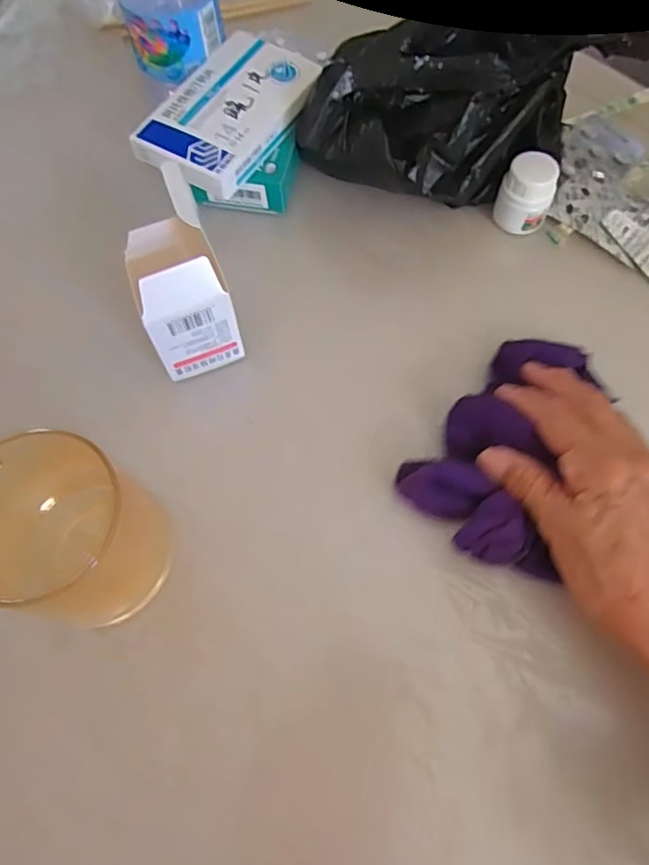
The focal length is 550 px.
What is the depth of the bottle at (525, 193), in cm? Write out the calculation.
Edge pixels: (539, 151), (510, 235)
Physical size: about 6.1 cm
Size in the image = sqrt((539 - 510)^2 + (235 - 151)^2) = 89 px
Distance from the camera = focal length * physical size / size in the image = 550 * 6.1 / 89 = 37.7 cm
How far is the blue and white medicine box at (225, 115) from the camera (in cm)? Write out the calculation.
Edge pixels: (298, 52), (187, 181)
Physical size: about 12.3 cm
Size in the image = sqrt((298 - 187)^2 + (181 - 52)^2) = 170 px
Distance from the camera = focal length * physical size / size in the image = 550 * 12.3 / 170 = 39.8 cm
